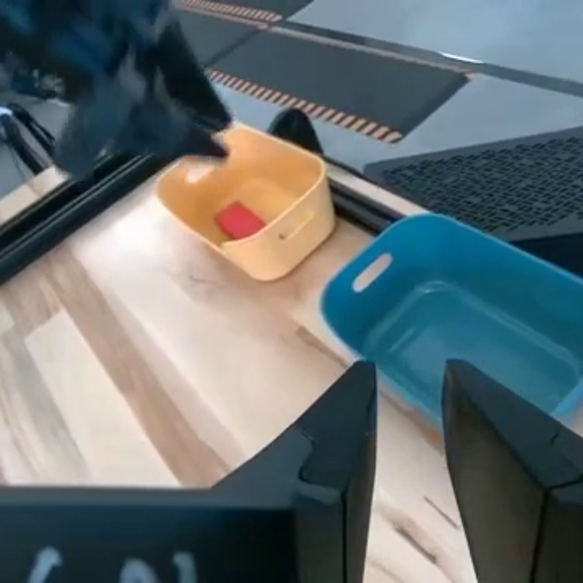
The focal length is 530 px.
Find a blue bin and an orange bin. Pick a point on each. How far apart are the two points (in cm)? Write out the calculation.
Blue bin: pixel (441, 297), depth ≈ 37.2 cm
Orange bin: pixel (272, 177), depth ≈ 50.0 cm
Difference in the image plane ≈ 18.1 cm
Depth difference = 50.0 − 37.2 = 12.8 cm
Total distance = √(difference in the image plane² + depth difference²) = √(18.1² + 12.8²) = 22.2 cm
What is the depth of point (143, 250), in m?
0.52
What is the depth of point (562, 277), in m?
0.29
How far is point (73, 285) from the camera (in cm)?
51.0
